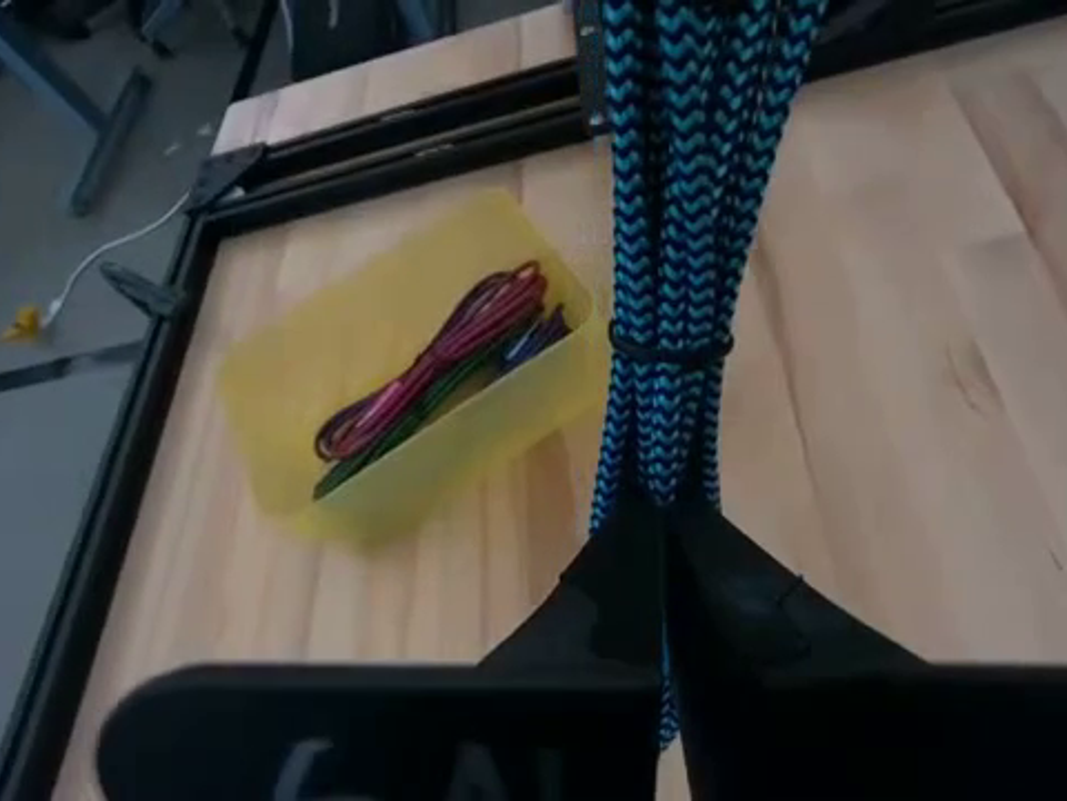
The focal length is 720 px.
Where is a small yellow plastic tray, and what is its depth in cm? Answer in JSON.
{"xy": [343, 343], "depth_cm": 43.7}
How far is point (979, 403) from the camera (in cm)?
33.2
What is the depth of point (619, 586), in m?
0.074
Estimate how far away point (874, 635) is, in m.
0.066
